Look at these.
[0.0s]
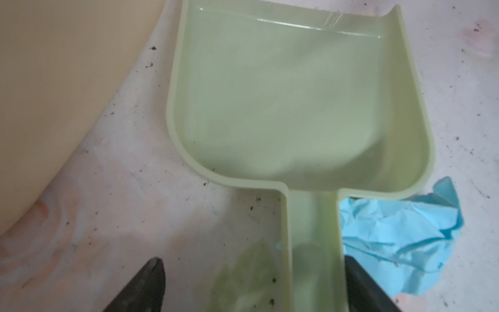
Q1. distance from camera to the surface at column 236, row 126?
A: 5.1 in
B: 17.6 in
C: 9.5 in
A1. A

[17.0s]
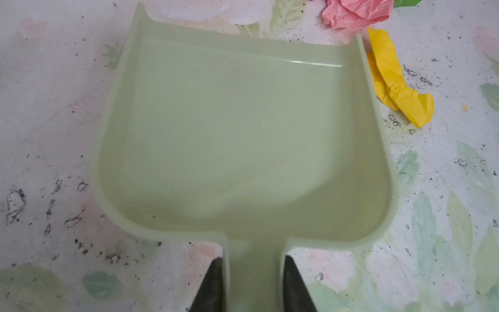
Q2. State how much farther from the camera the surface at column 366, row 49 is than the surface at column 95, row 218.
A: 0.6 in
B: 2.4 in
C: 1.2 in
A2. B

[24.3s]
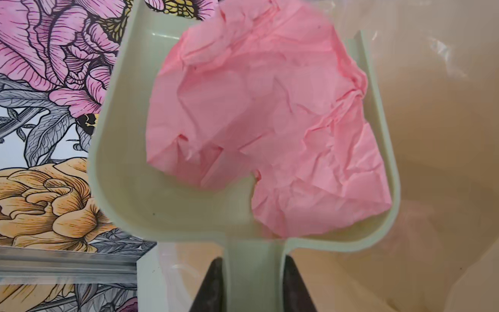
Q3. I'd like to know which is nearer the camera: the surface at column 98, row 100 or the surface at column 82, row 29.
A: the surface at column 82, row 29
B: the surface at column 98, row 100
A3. A

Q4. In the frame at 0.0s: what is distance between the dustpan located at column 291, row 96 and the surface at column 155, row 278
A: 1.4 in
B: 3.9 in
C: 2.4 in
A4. B

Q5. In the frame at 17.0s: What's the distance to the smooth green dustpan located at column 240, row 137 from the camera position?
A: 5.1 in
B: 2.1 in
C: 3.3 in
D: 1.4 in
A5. A

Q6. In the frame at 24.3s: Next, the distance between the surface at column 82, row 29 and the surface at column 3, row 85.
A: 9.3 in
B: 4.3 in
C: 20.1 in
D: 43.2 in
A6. B

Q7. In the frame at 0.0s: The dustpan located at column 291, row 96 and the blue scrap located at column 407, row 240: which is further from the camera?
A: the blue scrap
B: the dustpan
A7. B

